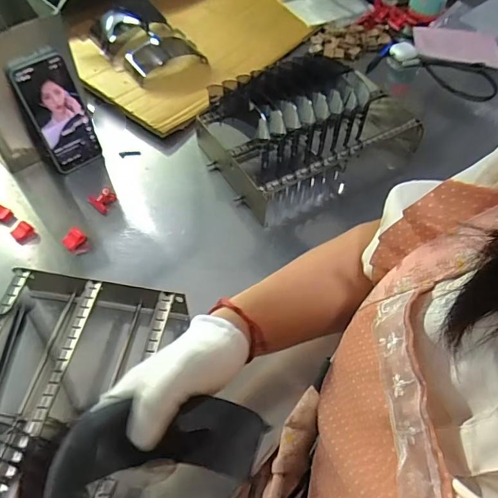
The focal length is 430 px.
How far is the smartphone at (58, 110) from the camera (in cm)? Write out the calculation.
Opposite edges: (29, 55), (77, 168)
Real size across the line of sight: about 17.8 cm
Size in pixels = sqrt((77 - 29)^2 + (168 - 55)^2) = 123 px
Distance from the camera = focal length * real size / size in pixels = 430 * 17.8 / 123 = 62.2 cm
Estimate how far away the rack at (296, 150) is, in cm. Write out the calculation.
Opposite edges: (232, 190), (397, 101)
Real size across the line of sight: about 30.1 cm
Size in pixels = sqrt((397 - 232)^2 + (190 - 101)^2) = 187 px
Distance from the camera = focal length * real size / size in pixels = 430 * 30.1 / 187 = 69.2 cm
